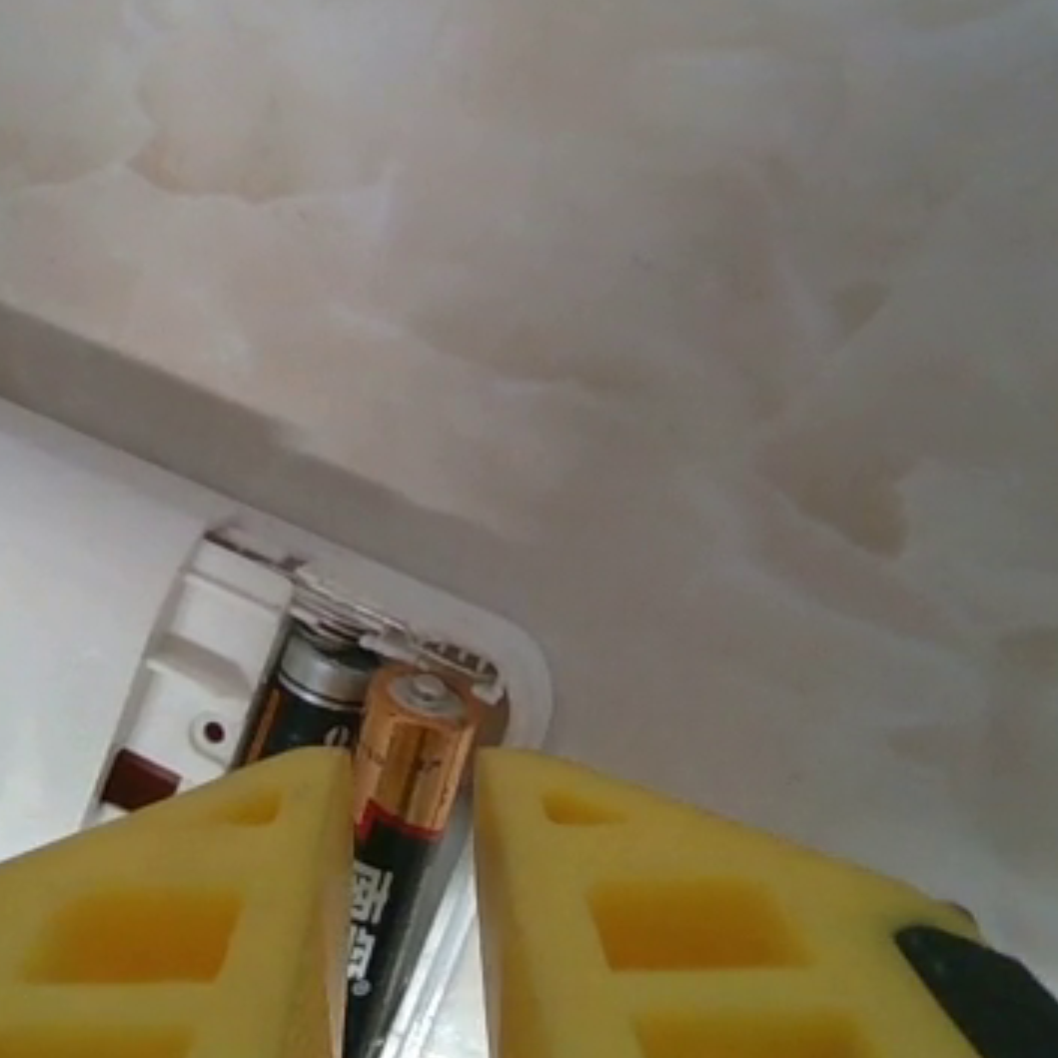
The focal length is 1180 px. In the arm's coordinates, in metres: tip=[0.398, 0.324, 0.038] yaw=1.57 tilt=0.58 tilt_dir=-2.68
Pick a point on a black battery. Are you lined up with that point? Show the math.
Black battery: at (424, 735)
Spot straight below the gripper: (457, 759)
Error right in the picture ~ -0.003 m
Error up in the picture ~ 0.002 m
Picture right, in the arm's axes = (cos(yaw), sin(yaw)) = (cos(1.57), sin(1.57)) = (0.001, 1.000)
Picture up, in the arm's axes = (-sin(yaw), cos(yaw)) = (-1.000, 0.001)
Move = error right * picture right + error up * picture up = -0.003 * (0.001, 1.000) + 0.002 * (-1.000, 0.001) = (-0.002, -0.003) m
Target = tip + move = (0.398, 0.324) + (-0.002, -0.003) = (0.396, 0.321) m
Length of the move = sqrt((-0.002)**2 + (-0.003)**2) = 0.004 m
Lined up (within 0.02 m)? 0.004 < 0.02, so yes
